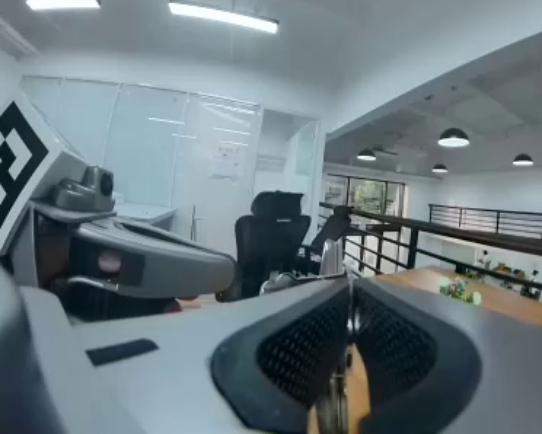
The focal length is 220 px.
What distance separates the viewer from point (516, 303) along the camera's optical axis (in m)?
0.523

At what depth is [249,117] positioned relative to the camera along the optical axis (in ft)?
10.497

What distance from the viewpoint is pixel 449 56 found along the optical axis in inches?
36.42

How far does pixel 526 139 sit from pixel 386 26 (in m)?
5.229

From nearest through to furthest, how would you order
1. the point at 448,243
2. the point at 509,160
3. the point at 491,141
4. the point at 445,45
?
the point at 445,45 < the point at 509,160 < the point at 491,141 < the point at 448,243

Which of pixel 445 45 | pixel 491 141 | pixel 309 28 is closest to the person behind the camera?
pixel 445 45

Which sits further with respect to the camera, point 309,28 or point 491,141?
point 491,141

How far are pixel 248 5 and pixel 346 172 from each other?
4.912m

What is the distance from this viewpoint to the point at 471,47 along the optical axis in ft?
2.396

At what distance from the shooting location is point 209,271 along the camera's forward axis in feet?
0.490

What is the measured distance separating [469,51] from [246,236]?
1.876m

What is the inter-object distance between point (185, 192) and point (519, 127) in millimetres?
7616

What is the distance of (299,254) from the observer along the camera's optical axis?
2392mm

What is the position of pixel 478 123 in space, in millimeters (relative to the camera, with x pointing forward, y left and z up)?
(3484, -5086, 2254)

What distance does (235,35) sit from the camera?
268.5cm

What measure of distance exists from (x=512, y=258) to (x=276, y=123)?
7.001 meters

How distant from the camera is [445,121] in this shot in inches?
158.88

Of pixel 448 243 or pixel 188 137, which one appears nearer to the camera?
pixel 188 137

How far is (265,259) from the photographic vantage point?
1.458 metres

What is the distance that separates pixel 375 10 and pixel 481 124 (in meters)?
4.398

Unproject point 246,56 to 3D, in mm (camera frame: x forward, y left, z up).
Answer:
(2982, 540, 2438)

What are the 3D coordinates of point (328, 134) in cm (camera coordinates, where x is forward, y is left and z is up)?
(330.3, -88.2, 132.9)
